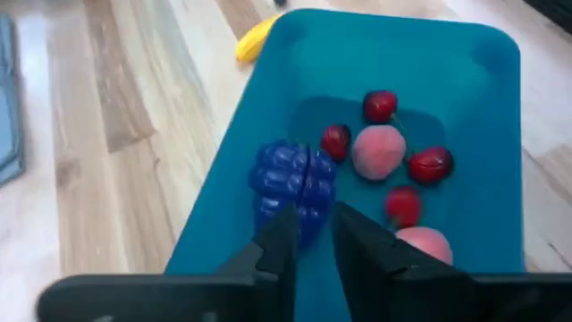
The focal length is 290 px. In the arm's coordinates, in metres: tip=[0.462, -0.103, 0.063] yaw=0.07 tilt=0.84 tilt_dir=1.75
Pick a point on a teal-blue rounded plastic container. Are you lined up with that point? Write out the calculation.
Teal-blue rounded plastic container: at (336, 55)
Going straight down, the gripper lands at: (318, 245)
Offset right in the image ≈ 0.019 m
Offset up in the image ≈ 0.114 m
Image right, in the arm's axes = (cos(yaw), sin(yaw)) = (cos(0.07), sin(0.07)) = (0.998, 0.070)
Image up, in the arm's axes = (-sin(yaw), cos(yaw)) = (-0.070, 0.998)
Move = offset right × image right + offset up × image up = 0.019 × (0.998, 0.070) + 0.114 × (-0.070, 0.998) = (0.011, 0.115) m
New position = tip + move = (0.462, -0.103) + (0.011, 0.115) = (0.473, 0.012) m
Distance to move = √(0.011² + 0.115²) = 0.116 m
Lined up (within 0.02 m)? 0.116 ≥ 0.02, so no
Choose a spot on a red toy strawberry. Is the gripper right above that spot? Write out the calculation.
Red toy strawberry: at (430, 164)
Going straight down, the gripper lands at: (318, 245)
Offset right in the image ≈ 0.068 m
Offset up in the image ≈ 0.043 m
Image right, in the arm's axes = (cos(yaw), sin(yaw)) = (cos(0.07), sin(0.07)) = (0.998, 0.070)
Image up, in the arm's axes = (-sin(yaw), cos(yaw)) = (-0.070, 0.998)
Move = offset right × image right + offset up × image up = 0.068 × (0.998, 0.070) + 0.043 × (-0.070, 0.998) = (0.065, 0.048) m
New position = tip + move = (0.462, -0.103) + (0.065, 0.048) = (0.527, -0.055) m
Distance to move = √(0.065² + 0.048²) = 0.081 m
Lined up (within 0.02 m)? 0.081 ≥ 0.02, so no
